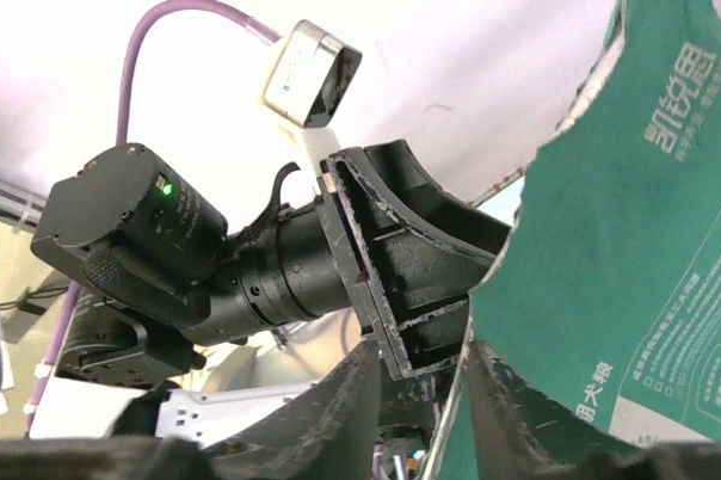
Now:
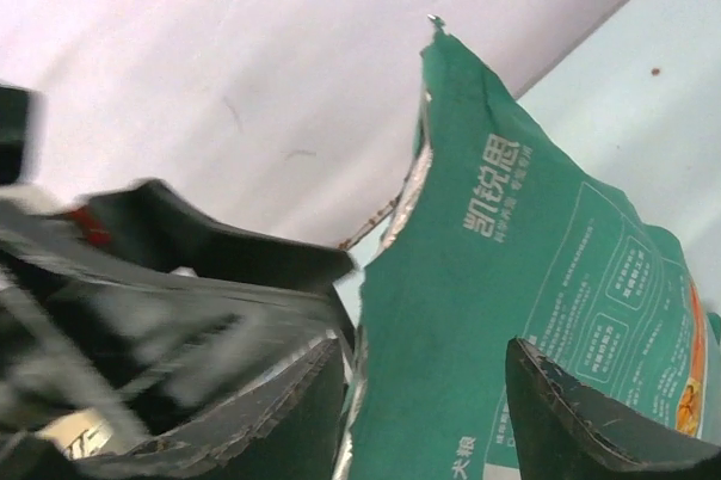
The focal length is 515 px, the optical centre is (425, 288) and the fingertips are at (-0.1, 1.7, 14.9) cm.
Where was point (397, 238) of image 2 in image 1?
[576, 124]
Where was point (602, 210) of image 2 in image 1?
out of view
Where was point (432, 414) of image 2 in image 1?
[575, 330]
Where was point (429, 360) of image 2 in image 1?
[583, 270]
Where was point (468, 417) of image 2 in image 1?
[610, 342]
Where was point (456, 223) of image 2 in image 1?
[636, 132]
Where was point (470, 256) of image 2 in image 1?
[646, 169]
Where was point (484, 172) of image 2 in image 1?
[672, 83]
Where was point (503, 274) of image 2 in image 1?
[676, 196]
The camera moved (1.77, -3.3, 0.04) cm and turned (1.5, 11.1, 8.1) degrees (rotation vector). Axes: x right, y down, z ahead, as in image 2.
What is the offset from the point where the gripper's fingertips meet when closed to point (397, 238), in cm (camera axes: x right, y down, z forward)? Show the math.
In image 1: (576, 124)
Lens distortion: small
Without the rotation = (576, 124) rotated by (-1.5, -11.1, -8.1) degrees = (449, 132)
Disparity in y = 132 - 238 = -106 px
Pixels from centre = 132 - 288 = -156 px
Depth = (focal length · move down - pixels from centre · move ahead) / disparity = (515 · (-3.3) - (-156) · 0.04) / (-106) = (-1699.5 - (-6.24)) / (-106) = -1693.26 / (-106) = 16.0 cm
Right of the camera = (x - centre x) · depth / focal length = (397 - 425) · 16.0 / 515 = -0.9 cm
Down from the camera = (y - centre y) · depth / focal length = (238 - 288) · 16.0 / 515 = -1.6 cm
Offset = (right, down, depth) - fingertips = (-0.9, -1.6, 16.0) - (-0.1, 1.7, 14.9) = (-0.8, -3.3, 1.1) cm
Would the fingertips close on that exact spot? no
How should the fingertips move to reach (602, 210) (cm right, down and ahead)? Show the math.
In image 1: out of view, so can't triangulate
Depth ≈ 21.6 cm
Right of the camera = (x - centre x) · depth / focal length = (602 - 425) · 21.6 / 515 = 7.4 cm
Down from the camera = (y - centre y) · depth / focal length = (210 - 288) · 21.6 / 515 = -3.3 cm
Offset = (right, down, depth) - fingertips = (7.4, -3.3, 21.6) - (-0.1, 1.7, 14.9) = (7.5, -5.0, 6.7) cm
Would the fingertips close on that exact spot? no
